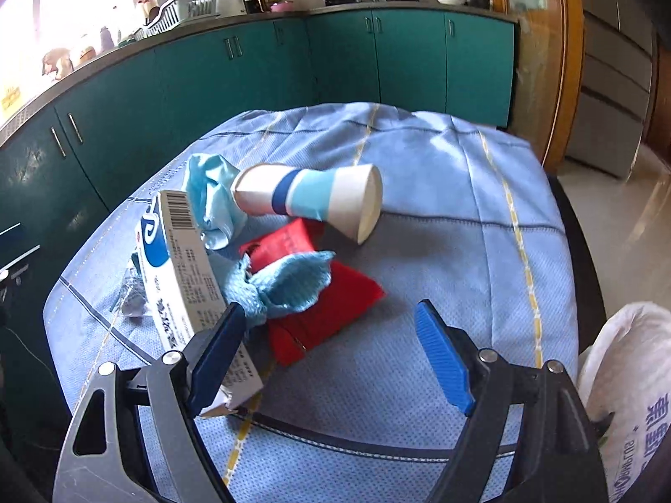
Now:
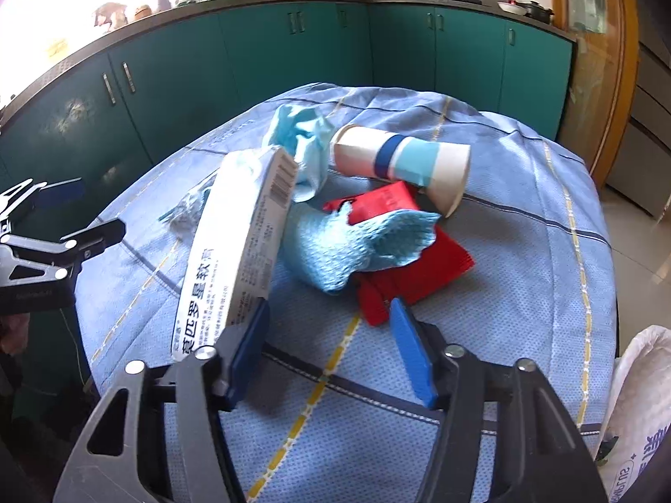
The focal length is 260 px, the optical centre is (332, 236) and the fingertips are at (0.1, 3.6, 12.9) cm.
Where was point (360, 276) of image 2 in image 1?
[269, 323]
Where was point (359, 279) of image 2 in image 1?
[269, 325]
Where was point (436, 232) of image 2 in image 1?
[333, 270]
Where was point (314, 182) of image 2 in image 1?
[225, 229]
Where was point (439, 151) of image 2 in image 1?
[335, 180]
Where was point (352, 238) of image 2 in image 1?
[248, 295]
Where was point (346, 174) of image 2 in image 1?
[257, 215]
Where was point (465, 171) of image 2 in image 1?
[365, 195]
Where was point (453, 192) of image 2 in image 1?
[354, 220]
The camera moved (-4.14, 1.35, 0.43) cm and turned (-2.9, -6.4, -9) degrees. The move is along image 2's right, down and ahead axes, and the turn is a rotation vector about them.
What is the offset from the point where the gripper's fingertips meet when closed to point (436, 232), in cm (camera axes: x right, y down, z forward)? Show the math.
Same point in image 1: (333, 270)
Lens distortion: too large to triangulate
Estimated depth ~ 13.0 cm
Right of the camera ~ 5.5 cm
Down from the camera ~ -0.2 cm
Offset = (right, down, depth) - fingertips = (5.5, -0.2, 13.0) - (0.1, 3.6, 12.9) = (5.4, -3.8, 0.1) cm
If I closed now, would that point be between the fingertips? no
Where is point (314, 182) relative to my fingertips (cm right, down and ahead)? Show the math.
Same point in image 1: (225, 229)
Lens distortion: too large to triangulate
Estimated depth ~ 18.0 cm
Right of the camera = (x - centre x) * depth / focal length = (314 - 332) * 18.0 / 260 = -1.2 cm
Down from the camera = (y - centre y) * depth / focal length = (182 - 236) * 18.0 / 260 = -3.7 cm
Offset = (right, down, depth) - fingertips = (-1.2, -3.7, 18.0) - (0.1, 3.6, 12.9) = (-1.3, -7.3, 5.1) cm
If I closed now, would that point be between the fingertips? no
